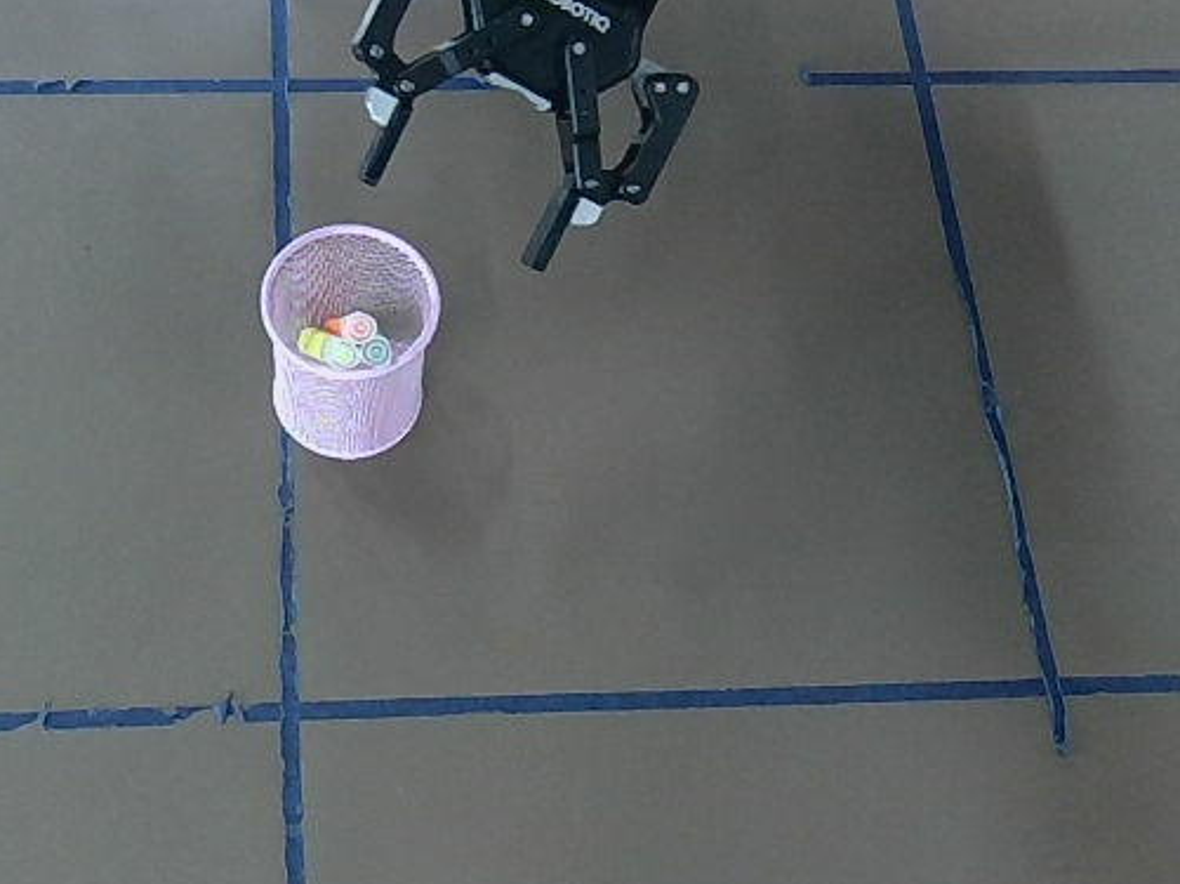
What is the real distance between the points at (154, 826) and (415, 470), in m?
0.238
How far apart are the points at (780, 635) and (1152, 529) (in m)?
0.220
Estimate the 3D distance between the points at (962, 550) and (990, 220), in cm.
22.0
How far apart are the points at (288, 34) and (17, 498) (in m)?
0.348
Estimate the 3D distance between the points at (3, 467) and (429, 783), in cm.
28.8
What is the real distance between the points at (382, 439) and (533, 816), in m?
0.220
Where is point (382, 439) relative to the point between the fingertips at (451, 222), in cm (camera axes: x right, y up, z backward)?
-3.2, -8.7, -17.2
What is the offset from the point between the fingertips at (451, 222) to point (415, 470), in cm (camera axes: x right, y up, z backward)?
-1.4, -10.4, -17.5
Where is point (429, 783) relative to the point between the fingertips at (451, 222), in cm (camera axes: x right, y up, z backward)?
-0.8, -26.4, -10.1
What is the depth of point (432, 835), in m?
0.811
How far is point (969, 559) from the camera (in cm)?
88.5
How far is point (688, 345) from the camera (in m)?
0.931
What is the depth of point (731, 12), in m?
1.037
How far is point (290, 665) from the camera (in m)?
0.844
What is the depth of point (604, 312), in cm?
93.7
